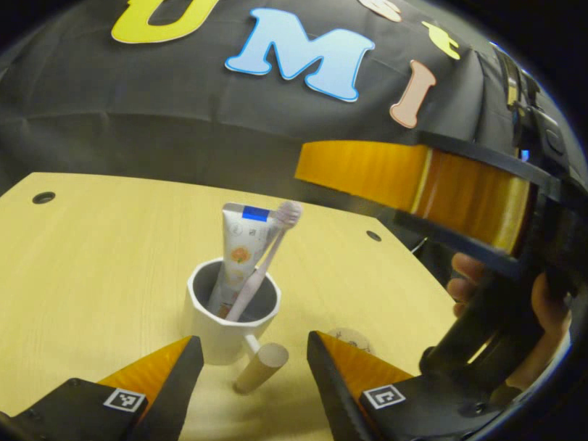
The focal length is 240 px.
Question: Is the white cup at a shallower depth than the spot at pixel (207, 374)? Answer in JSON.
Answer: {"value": true}

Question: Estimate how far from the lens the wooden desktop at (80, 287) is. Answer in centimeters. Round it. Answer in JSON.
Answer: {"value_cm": 18}

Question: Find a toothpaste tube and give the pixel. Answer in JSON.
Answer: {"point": [242, 248]}

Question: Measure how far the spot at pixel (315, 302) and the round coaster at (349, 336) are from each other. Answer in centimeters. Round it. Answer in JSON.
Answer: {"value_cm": 8}

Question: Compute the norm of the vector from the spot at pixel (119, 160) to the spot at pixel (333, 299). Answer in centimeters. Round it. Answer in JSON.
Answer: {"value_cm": 63}

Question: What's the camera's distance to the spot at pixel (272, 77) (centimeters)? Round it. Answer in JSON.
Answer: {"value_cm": 49}

